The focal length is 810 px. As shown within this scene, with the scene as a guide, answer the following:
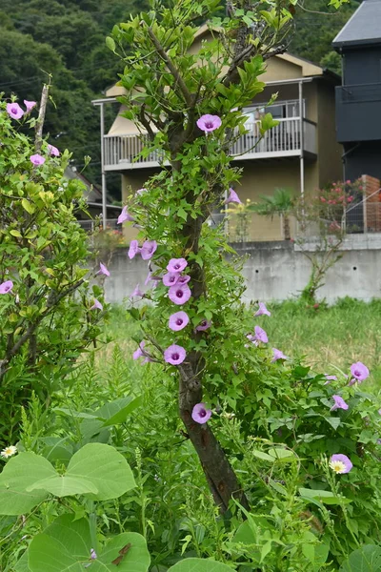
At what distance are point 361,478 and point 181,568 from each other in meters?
0.89

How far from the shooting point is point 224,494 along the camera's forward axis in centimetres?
223

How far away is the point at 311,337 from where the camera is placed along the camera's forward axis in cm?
812

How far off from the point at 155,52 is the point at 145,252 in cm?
53

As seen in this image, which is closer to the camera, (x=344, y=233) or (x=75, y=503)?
(x=75, y=503)

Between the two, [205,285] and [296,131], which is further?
[296,131]

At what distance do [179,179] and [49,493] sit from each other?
0.92 m

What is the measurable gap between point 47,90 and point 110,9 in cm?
3847

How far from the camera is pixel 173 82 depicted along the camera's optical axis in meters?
2.14

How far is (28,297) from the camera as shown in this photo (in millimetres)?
3119

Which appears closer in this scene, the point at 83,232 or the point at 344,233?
the point at 83,232

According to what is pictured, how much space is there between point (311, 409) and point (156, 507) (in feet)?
1.75

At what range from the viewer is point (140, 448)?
2.40 meters

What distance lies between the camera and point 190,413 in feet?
7.26

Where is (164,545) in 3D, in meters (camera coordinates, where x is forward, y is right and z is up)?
(2.17, -0.07, -0.69)

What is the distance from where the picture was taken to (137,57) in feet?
6.97

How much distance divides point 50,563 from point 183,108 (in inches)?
47.0

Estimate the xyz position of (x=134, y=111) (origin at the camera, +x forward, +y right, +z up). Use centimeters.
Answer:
(212, -15, 46)

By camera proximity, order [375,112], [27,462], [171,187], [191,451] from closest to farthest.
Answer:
[27,462]
[171,187]
[191,451]
[375,112]

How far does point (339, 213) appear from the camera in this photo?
14531 millimetres

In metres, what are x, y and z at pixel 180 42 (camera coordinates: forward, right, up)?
(2.15, -0.03, 0.64)

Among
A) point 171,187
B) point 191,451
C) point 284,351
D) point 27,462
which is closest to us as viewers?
point 27,462

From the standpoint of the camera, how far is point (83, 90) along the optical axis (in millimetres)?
33438
